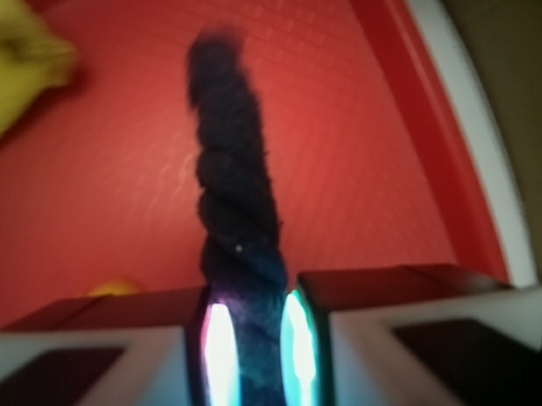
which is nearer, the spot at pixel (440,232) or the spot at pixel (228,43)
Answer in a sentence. Looking at the spot at pixel (440,232) and the spot at pixel (228,43), the camera sits closer to the spot at pixel (228,43).
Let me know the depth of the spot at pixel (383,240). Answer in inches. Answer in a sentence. The distance between the camera and the spot at pixel (383,240) comes out to 5.6 in.
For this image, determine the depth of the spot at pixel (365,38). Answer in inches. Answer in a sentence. From the viewpoint of this photo, the spot at pixel (365,38) is 5.3 in away.
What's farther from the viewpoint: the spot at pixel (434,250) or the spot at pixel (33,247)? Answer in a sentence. Of the pair the spot at pixel (434,250) and the spot at pixel (33,247), the one farther out is the spot at pixel (434,250).
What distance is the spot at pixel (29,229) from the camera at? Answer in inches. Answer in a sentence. The spot at pixel (29,229) has a depth from the camera of 4.5 in.
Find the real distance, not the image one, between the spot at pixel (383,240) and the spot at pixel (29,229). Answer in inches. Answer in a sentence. The segment joining the spot at pixel (383,240) and the spot at pixel (29,229) has a length of 6.4 in.
